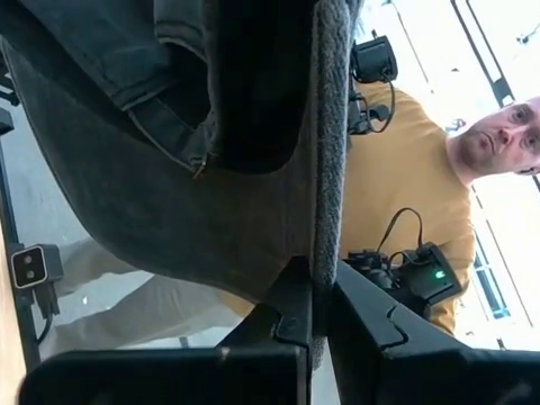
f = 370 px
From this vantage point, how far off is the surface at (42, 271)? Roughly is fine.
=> 0.45 metres
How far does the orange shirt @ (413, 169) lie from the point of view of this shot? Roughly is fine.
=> 0.88 metres
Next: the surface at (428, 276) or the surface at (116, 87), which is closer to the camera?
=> the surface at (116, 87)
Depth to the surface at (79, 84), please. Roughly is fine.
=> 0.16 metres
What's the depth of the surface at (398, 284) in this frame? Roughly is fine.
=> 0.51 metres
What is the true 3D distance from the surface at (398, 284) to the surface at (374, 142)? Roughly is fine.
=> 0.46 metres
